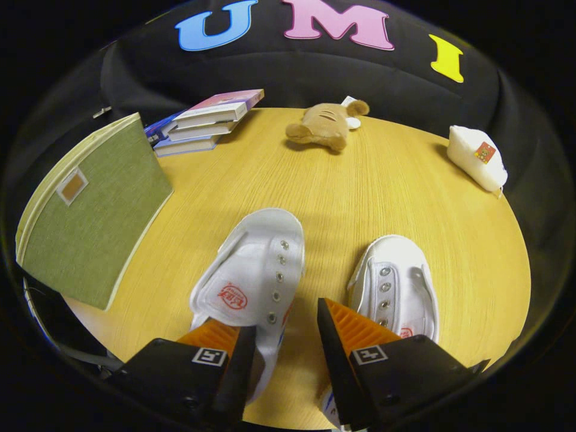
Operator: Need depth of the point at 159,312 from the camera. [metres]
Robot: 0.174
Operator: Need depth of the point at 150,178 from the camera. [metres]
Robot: 0.244
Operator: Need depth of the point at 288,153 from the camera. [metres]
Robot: 0.365
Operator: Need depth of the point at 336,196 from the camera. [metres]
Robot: 0.281
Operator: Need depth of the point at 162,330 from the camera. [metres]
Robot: 0.158
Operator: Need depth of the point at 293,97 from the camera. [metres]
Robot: 0.563
